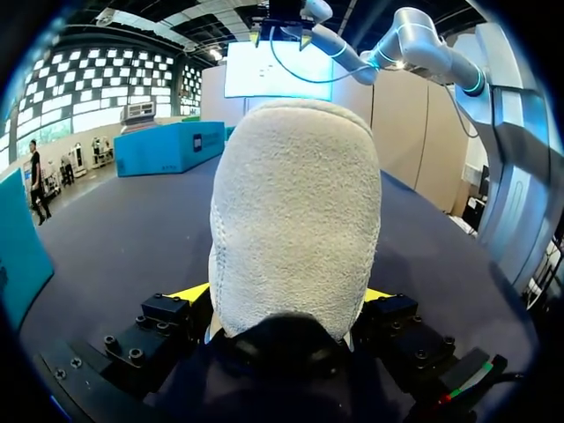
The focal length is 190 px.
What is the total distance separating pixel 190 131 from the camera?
1.473 ft

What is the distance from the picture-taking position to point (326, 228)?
0.182 ft

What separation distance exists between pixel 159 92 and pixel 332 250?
7.050m

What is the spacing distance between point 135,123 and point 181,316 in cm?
349.0

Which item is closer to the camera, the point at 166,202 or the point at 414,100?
the point at 166,202

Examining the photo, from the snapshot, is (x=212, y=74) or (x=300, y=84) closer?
(x=300, y=84)

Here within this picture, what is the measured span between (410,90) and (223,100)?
7.969 feet

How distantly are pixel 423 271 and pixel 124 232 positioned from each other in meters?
0.373

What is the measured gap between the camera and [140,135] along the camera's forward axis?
38.9cm

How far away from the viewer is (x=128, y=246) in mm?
166

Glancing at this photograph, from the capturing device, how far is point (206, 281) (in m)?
0.141

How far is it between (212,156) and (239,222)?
671 millimetres

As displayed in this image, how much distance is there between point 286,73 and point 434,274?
1914 mm

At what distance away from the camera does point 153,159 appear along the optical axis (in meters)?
0.427

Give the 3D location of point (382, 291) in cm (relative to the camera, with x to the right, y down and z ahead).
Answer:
(8.8, 6.6, 13.5)

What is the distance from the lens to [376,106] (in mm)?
1700

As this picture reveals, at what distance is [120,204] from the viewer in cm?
26.6

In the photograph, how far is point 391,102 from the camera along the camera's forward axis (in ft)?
5.345

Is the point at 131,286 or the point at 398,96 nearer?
the point at 131,286

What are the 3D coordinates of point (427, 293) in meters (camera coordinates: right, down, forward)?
(0.140, 0.074, 0.125)

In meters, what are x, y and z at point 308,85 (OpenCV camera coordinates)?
(0.273, -1.255, 1.469)

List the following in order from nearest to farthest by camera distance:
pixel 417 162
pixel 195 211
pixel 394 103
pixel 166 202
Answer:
pixel 195 211 → pixel 166 202 → pixel 394 103 → pixel 417 162

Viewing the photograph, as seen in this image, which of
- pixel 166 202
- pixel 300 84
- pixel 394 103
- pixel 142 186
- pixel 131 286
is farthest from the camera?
pixel 394 103
